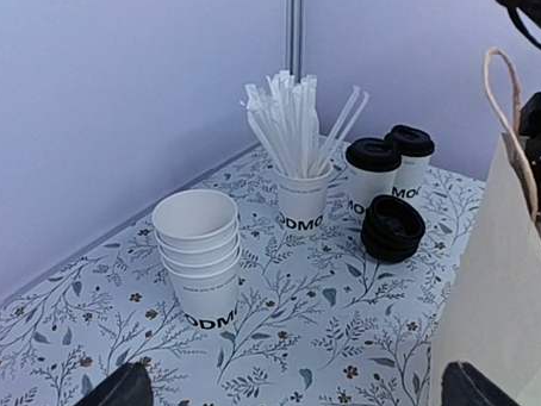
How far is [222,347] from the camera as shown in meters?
0.454

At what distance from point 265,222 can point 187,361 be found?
0.938 feet

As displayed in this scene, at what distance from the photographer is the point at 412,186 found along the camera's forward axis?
2.223 feet

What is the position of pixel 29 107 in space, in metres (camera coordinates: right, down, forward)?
(-0.328, -0.124, 0.475)

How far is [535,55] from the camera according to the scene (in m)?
0.632

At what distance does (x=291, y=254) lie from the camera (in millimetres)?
594

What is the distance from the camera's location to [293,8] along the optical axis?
0.877m

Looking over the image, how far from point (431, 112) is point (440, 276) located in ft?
1.402

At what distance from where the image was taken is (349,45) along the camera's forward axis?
33.97 inches

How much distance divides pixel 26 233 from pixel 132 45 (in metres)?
0.329

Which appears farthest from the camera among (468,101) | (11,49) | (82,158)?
(468,101)

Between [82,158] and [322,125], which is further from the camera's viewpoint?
[322,125]

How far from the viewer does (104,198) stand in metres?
0.634

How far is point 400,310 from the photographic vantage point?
0.491 metres

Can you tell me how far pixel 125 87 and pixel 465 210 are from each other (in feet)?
2.035

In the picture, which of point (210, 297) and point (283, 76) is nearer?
point (210, 297)

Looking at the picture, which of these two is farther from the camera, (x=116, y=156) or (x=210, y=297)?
(x=116, y=156)

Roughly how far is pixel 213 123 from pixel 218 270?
46.4 centimetres

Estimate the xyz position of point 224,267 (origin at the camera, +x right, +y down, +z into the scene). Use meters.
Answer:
(-0.047, 0.065, 0.408)

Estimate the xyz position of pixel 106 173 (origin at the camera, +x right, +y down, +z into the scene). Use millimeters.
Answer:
(-267, -46, 624)

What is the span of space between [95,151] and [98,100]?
8.0cm

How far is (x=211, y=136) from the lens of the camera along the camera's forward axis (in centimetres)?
81.2

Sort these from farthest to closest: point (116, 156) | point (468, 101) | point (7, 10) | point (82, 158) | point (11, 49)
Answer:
point (468, 101)
point (116, 156)
point (82, 158)
point (11, 49)
point (7, 10)
